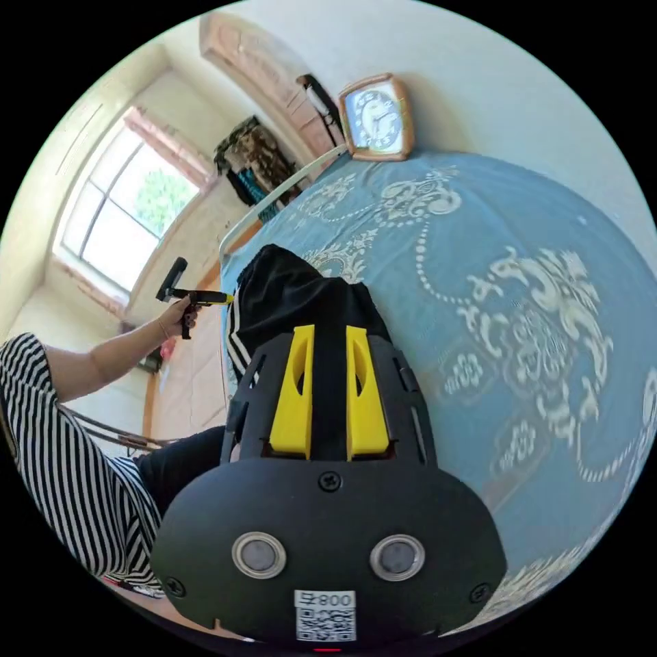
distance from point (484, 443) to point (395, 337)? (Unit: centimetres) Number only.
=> 20
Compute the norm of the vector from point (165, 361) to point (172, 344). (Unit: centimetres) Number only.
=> 35
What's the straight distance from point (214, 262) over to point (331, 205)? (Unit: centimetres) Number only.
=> 312
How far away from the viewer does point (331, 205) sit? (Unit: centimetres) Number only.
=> 61
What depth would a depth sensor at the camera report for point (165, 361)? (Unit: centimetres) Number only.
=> 278
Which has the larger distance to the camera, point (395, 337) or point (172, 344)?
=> point (172, 344)
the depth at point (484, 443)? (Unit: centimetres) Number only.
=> 16
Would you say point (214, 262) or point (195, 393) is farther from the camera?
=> point (214, 262)
